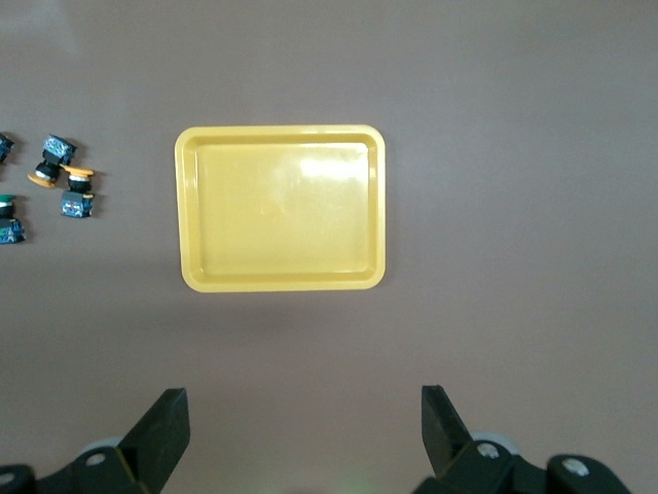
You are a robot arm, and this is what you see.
The spot at pixel 523,281 is how far from the camera in cm? Round it. Don't use digits. sixty-nine centimetres
How far back from the lens is the spot at pixel 150,349 in cm? Round it. Don't use digits. sixty-nine centimetres
Need depth of the spot at pixel 86,78 from the camera. In cm, please. Round it. Don't use digits. sixty-four centimetres
The spot at pixel 353,300: less than 100 centimetres from camera? (Y/N) Y
